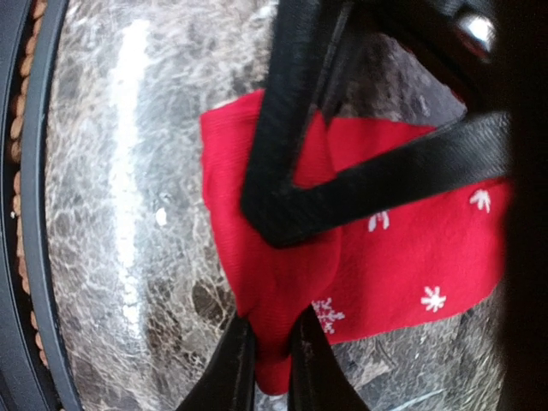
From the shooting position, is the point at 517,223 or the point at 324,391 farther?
the point at 517,223

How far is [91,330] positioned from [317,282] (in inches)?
3.15

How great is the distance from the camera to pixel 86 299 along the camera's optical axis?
0.277ft

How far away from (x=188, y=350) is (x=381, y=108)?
111mm

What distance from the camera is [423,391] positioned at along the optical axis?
119 millimetres

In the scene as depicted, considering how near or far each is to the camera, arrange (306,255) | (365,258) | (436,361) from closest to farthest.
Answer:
(306,255), (365,258), (436,361)

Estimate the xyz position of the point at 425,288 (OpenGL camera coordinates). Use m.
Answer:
(0.064, -0.033, -0.102)

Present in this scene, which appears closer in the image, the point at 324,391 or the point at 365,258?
the point at 324,391

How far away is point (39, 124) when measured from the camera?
75 mm

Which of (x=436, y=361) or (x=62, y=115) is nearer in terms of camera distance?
(x=62, y=115)

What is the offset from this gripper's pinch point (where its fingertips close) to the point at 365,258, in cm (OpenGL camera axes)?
(3.4, 1.2, -1.7)

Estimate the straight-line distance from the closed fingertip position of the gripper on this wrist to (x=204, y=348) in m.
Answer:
0.033

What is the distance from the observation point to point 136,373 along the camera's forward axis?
9.0 centimetres

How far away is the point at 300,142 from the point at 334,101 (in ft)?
0.070

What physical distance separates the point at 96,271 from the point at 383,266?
0.099m

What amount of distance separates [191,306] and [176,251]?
0.019 m

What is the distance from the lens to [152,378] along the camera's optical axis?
91 millimetres

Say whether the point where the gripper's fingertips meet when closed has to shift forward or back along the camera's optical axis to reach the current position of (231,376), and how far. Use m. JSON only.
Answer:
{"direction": "back", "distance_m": 0.033}

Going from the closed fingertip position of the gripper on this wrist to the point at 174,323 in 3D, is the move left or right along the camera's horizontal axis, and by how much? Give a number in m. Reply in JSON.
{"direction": "left", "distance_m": 0.032}

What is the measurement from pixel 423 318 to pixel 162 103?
126 mm

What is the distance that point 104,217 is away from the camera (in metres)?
0.083

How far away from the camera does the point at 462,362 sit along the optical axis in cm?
12.3

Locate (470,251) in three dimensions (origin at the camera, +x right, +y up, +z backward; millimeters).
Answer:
(86, -19, -101)

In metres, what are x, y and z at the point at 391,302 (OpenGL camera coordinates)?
(0.048, -0.037, -0.101)

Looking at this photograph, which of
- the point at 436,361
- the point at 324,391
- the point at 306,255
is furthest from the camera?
the point at 436,361

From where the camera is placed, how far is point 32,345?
8.4 centimetres

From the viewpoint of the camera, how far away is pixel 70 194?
0.080m
